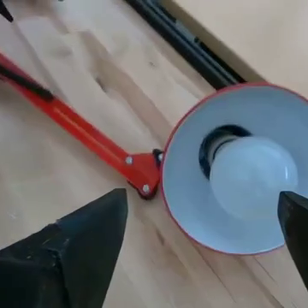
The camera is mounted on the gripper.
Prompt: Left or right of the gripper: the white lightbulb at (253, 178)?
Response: right

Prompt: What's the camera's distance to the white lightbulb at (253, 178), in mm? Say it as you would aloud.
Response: one hundred eighty-six millimetres

